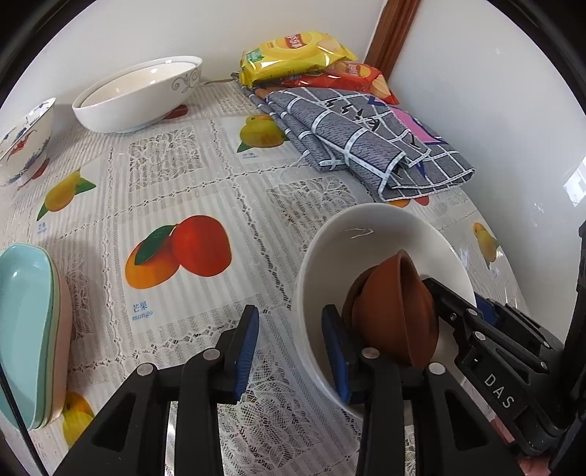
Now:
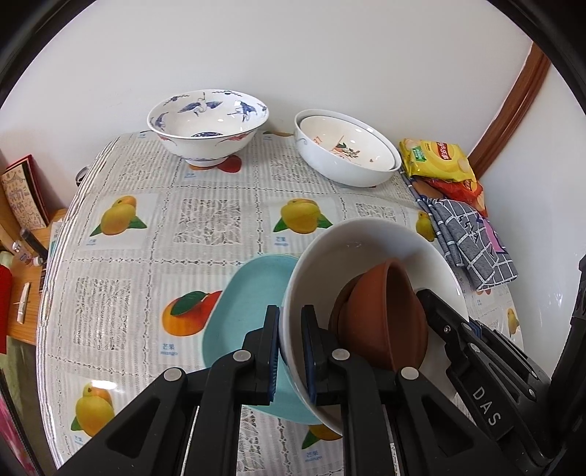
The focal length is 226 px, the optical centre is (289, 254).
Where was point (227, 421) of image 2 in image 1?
on the gripper
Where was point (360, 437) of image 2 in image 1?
on the gripper
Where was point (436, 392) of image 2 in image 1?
on the gripper
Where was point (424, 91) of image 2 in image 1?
out of view
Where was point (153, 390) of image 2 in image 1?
on the gripper
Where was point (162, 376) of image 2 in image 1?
on the gripper
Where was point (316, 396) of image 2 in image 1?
on the gripper
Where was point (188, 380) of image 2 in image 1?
on the gripper
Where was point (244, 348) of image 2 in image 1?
on the gripper
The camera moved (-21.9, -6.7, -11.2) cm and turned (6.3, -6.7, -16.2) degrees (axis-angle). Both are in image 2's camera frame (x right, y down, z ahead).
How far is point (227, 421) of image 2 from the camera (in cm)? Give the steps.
Same point in image 1: it moves with the camera, so can't triangulate
Depth by eye ≈ 4.7 cm
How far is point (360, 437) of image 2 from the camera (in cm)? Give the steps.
Same point in image 1: it moves with the camera, so can't triangulate
Depth by eye ≈ 4.1 cm
